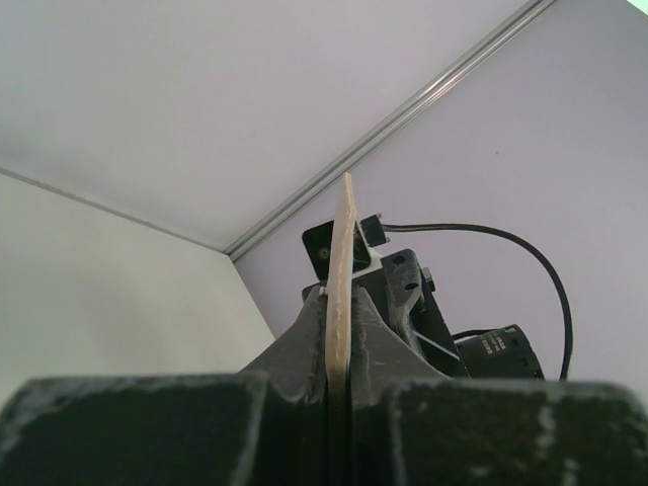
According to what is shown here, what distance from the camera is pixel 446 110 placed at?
881 mm

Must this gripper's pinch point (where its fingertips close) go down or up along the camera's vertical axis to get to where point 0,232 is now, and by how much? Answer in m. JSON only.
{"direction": "up", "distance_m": 0.029}

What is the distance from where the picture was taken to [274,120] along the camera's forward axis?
2.417 feet

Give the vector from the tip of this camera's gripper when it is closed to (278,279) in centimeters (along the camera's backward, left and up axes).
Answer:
(-78.3, 10.0, -6.0)

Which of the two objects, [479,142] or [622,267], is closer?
[622,267]

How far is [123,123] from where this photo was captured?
0.581 metres

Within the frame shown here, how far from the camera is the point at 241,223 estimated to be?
3.000ft

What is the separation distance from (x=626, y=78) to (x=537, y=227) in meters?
0.322

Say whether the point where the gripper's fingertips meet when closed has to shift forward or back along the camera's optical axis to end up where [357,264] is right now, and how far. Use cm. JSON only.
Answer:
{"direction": "forward", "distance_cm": 15.4}

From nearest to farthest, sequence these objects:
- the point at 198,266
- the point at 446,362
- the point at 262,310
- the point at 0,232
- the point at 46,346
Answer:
1. the point at 446,362
2. the point at 46,346
3. the point at 0,232
4. the point at 198,266
5. the point at 262,310

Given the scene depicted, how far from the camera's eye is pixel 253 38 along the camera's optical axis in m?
0.592

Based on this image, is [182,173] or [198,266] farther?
[198,266]

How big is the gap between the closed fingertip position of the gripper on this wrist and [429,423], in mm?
118

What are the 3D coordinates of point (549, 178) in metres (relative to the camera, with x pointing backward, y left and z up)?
(-0.777, -0.415, 0.118)

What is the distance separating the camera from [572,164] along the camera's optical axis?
76.8cm

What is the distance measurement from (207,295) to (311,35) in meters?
0.438

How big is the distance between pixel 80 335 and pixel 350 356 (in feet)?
1.471

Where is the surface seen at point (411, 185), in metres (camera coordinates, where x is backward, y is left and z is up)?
(-0.872, -0.178, 0.116)

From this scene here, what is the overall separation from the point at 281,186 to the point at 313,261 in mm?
605

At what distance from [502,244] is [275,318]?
47.3cm

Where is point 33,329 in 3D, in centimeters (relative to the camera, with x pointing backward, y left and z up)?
(-41.2, 26.8, -8.0)

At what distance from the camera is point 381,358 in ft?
0.280

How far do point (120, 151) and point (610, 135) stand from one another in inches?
31.96

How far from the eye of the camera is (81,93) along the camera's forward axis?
522 mm

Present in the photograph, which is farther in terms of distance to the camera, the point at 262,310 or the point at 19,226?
the point at 262,310

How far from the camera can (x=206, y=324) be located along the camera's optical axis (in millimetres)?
666

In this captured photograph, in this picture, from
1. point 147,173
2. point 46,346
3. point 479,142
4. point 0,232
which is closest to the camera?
point 46,346
